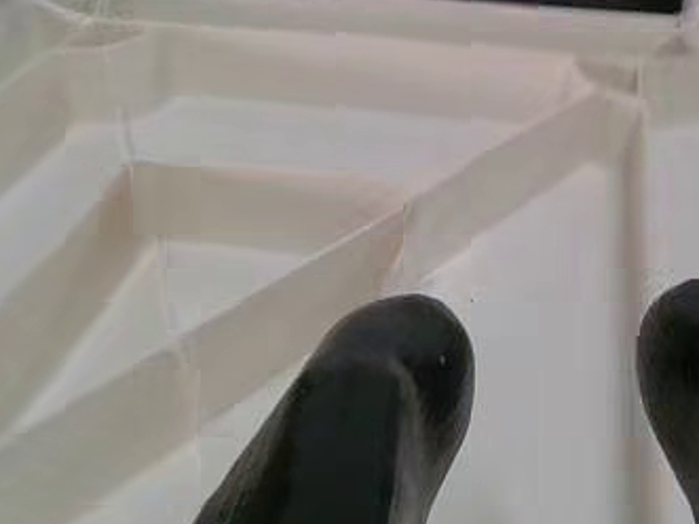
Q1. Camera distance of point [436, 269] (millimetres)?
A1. 244 mm from the camera.

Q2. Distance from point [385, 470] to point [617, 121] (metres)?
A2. Roughly 0.254 m.

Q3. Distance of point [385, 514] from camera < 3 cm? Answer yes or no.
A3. No

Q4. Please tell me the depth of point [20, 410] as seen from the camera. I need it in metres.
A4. Its depth is about 0.216 m.

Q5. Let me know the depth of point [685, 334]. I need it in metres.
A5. Somewhere near 0.084 m.

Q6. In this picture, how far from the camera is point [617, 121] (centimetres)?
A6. It's 29.2 cm away.

